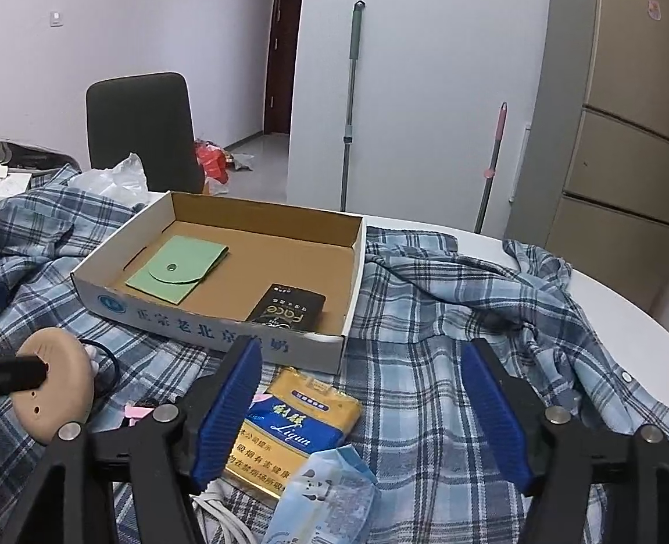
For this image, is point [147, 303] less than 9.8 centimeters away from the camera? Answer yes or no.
No
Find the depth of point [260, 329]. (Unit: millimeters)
234 millimeters
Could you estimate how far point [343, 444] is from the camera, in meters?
0.205 meters
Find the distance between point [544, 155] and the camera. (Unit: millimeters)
983 millimeters
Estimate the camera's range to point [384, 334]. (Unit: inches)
11.6 inches
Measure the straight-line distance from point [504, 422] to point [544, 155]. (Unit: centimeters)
119.5 centimeters
